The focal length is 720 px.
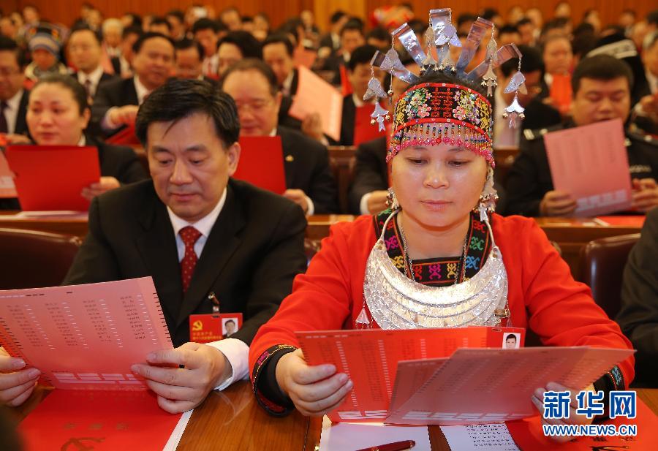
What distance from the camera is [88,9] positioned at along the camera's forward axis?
1405cm

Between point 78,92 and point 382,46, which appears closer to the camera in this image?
point 78,92

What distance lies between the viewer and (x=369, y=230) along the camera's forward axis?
1.64m

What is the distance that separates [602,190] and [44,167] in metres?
2.24

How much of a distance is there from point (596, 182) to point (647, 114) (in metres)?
2.57

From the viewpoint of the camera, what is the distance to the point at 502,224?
5.35ft

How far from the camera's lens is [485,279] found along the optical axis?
5.02 ft

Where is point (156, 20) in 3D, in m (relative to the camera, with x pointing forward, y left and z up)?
(9.23, 2.21, 2.62)

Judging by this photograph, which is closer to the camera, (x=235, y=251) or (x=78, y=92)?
(x=235, y=251)

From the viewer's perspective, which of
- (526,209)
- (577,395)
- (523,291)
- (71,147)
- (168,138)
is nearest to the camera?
(577,395)

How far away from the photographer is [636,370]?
179 centimetres

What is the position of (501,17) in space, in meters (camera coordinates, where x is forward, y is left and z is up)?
(13.41, -3.19, 3.85)

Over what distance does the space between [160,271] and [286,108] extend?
3.27 m

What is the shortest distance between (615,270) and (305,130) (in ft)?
9.27

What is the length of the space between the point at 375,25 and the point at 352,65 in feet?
18.9

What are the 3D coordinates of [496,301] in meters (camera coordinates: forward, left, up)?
(1.52, -0.35, -0.16)

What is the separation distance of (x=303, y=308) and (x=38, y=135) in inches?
94.1

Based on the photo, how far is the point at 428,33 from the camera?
1.53 meters

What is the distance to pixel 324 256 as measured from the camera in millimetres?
1606

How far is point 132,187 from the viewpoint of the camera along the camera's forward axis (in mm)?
2012

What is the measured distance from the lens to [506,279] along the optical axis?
5.08 feet

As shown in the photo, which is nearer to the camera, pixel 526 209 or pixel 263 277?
pixel 263 277

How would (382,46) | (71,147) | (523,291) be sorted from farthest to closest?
1. (382,46)
2. (71,147)
3. (523,291)
